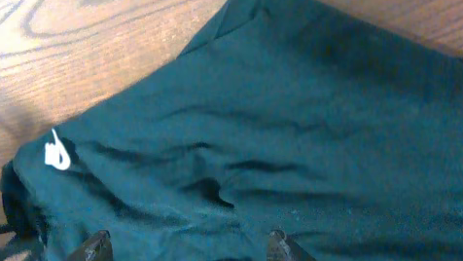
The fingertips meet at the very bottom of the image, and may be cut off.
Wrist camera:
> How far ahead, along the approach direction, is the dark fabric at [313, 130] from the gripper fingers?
15.4cm
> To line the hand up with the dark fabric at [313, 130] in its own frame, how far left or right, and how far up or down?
Right by 9.6cm, down by 2.4cm
